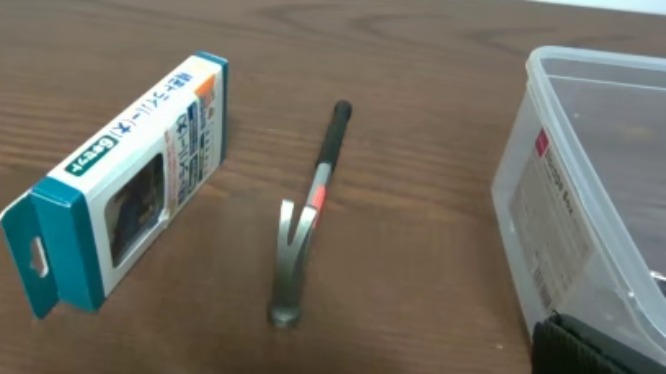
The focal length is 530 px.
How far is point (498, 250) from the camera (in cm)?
31.1
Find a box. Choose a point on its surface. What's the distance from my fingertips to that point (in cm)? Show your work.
Where the fingertips would meet: pixel (264, 346), depth ≈ 9.5 cm
Box: pixel (82, 224), depth ≈ 22.4 cm
Ahead = object depth − fingertip depth = 22.4 − 9.5 = 12.9 cm
Right of the fingertips ≈ -7.8 cm
Down from the fingertips ≈ -0.6 cm
Distance = √(ahead² + right² + down²) = √(12.9² + (-7.8)² + (-0.6)²) = 15.1 cm
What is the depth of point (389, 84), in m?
0.441
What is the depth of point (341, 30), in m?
0.505
